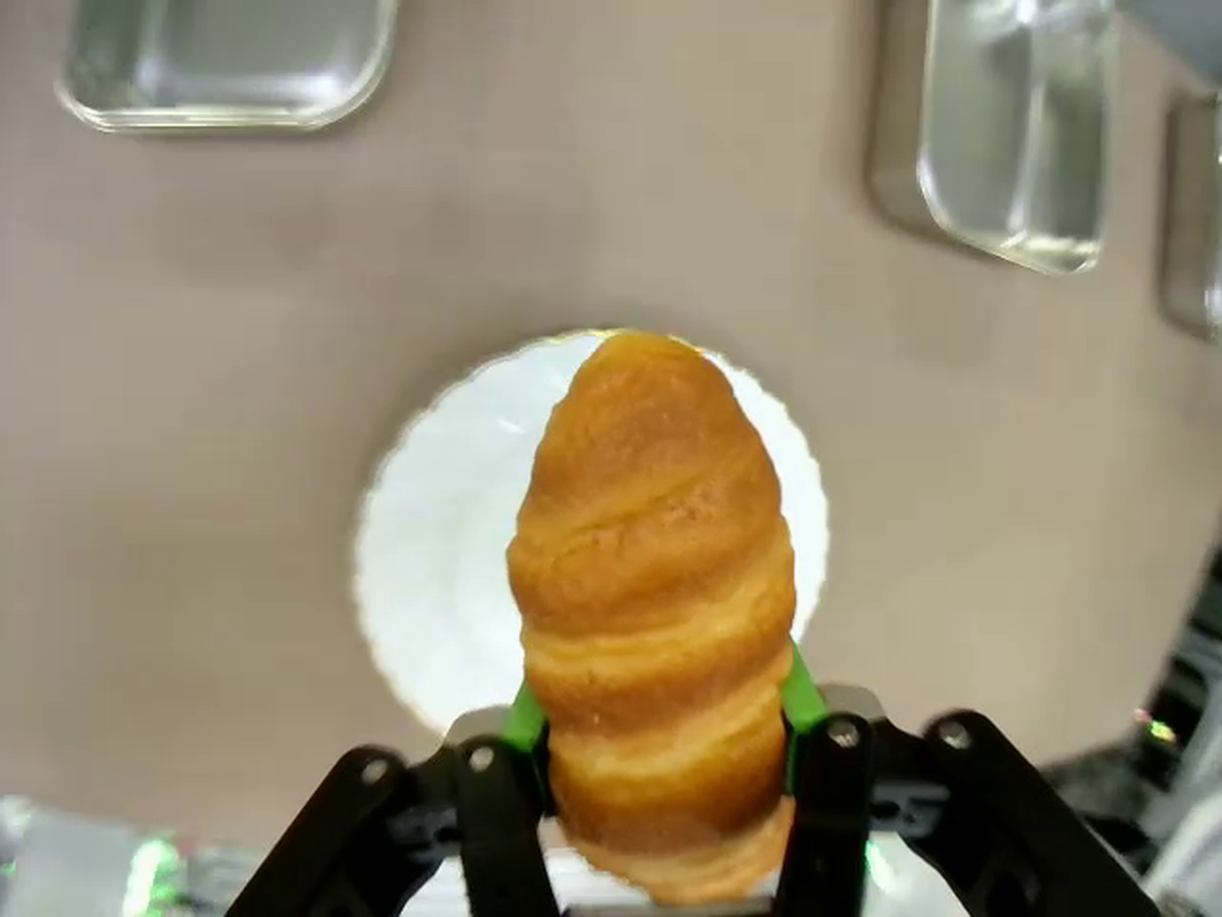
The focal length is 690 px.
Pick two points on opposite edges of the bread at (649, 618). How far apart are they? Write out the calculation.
Real span: about 4.6 cm
Edges: (524, 618), (791, 618)
Span in pixels = 791 - 524 = 267 px
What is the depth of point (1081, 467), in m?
0.389
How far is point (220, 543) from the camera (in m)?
0.280
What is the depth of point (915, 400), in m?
0.340
